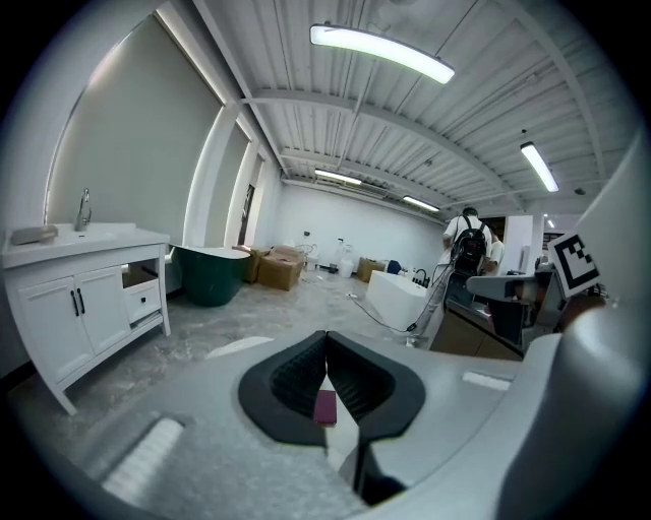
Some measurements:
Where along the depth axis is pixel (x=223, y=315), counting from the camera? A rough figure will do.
Around 53 in
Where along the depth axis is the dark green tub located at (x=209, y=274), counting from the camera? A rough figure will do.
Around 48 in
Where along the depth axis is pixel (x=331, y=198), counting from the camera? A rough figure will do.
Around 178 in
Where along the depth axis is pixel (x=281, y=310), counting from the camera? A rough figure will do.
Around 69 in
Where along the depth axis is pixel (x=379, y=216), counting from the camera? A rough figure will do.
Around 184 in
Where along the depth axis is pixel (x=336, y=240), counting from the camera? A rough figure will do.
Around 186 in
